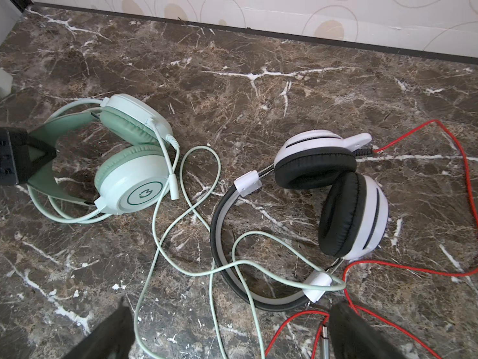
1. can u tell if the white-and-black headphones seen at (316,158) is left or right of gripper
right
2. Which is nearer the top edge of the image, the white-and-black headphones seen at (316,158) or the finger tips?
the white-and-black headphones seen at (316,158)
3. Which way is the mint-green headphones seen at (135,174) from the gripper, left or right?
left
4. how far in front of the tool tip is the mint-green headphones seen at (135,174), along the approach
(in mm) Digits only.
195
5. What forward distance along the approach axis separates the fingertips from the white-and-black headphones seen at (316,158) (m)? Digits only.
0.171
